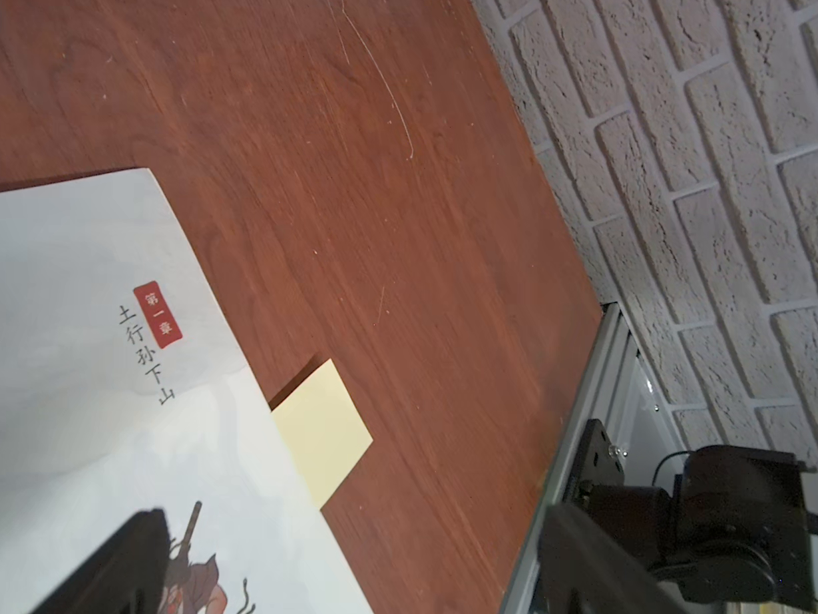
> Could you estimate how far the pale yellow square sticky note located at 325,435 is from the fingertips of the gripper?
About 137 millimeters.
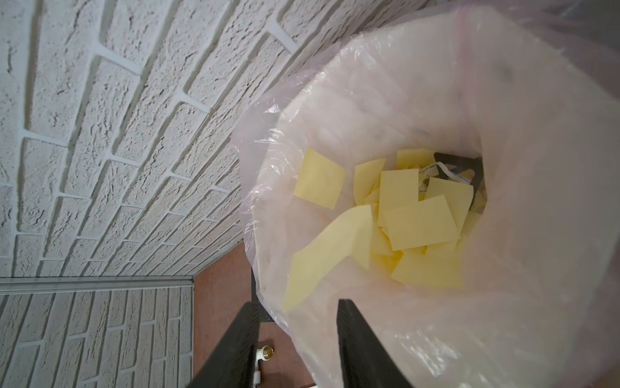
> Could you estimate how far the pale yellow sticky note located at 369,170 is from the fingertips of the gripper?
About 250 millimeters.
